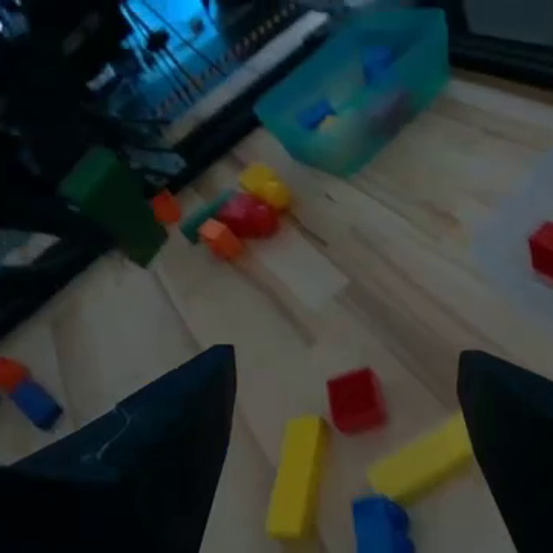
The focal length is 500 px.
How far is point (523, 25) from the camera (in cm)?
196.3
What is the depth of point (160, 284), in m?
0.53
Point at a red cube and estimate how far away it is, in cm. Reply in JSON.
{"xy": [355, 398], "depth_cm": 32.2}
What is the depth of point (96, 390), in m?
0.47
